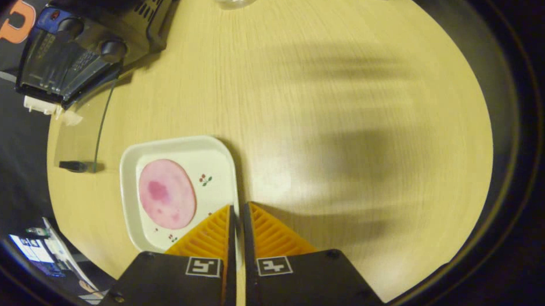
**Question:** From where this photo was taken, how far away is pixel [159, 196]?
A. 247 millimeters B. 388 millimeters C. 157 millimeters
**Answer:** C

**Question:** Quick check: how far is pixel [161, 163] from pixel [307, 173]?
A. 294 millimeters B. 138 millimeters
**Answer:** B

**Question:** Is pixel [291, 190] at less than 300 millimeters from the camera?
A. Yes B. No
**Answer:** A

**Question:** Quick one: depth of pixel [307, 173]?
A. 141 millimeters B. 297 millimeters C. 66 millimeters
**Answer:** A

**Question:** For the log: distance between pixel [272, 35] and pixel [291, 190]?
A. 315 millimeters B. 169 millimeters
**Answer:** B

**Question:** How far away from the viewer does pixel [109, 59] sit?
A. 131 millimeters B. 65 millimeters
**Answer:** A

**Question:** Could you estimate how far pixel [272, 35] is from the camera?
A. 81 millimeters B. 155 millimeters C. 298 millimeters D. 42 millimeters
**Answer:** B

**Question:** Let me know the depth of pixel [161, 163].
A. 345 millimeters B. 160 millimeters C. 74 millimeters
**Answer:** B

